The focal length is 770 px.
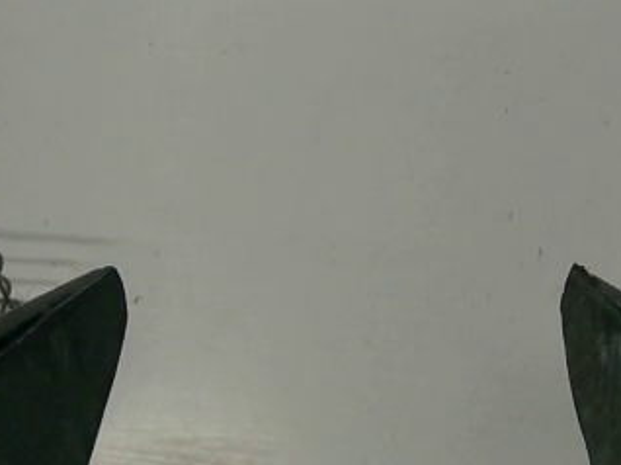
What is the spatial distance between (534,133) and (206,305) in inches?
11.39

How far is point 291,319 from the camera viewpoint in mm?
555

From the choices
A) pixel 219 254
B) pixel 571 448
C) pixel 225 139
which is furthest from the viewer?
pixel 225 139

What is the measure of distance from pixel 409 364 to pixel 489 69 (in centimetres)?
26.7

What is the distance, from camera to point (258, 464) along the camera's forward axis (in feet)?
1.68

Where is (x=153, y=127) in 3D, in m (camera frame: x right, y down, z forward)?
(-0.130, -0.087, 0.645)

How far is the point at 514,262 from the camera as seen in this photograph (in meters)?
0.56

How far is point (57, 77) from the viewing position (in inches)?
26.81

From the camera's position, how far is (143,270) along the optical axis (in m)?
0.58

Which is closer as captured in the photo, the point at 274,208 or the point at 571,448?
the point at 571,448

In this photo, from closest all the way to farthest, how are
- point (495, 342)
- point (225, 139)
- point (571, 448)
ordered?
point (571, 448) → point (495, 342) → point (225, 139)

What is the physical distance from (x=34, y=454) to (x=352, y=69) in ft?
1.87

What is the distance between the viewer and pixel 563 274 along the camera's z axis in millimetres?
547

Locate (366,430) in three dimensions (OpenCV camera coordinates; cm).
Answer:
(3.7, 13.1, 51.4)

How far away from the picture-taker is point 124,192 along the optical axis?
619 mm

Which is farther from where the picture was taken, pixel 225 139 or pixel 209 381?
pixel 225 139

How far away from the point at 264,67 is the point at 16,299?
0.894 feet

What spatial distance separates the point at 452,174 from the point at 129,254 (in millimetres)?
254

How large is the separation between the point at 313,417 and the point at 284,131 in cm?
23.3

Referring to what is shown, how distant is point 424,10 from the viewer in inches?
26.56

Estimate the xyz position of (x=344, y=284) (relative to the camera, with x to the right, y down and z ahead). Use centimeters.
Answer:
(2.6, 3.7, 56.2)

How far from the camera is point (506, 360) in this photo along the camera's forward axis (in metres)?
0.52

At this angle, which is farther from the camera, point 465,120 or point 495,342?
point 465,120
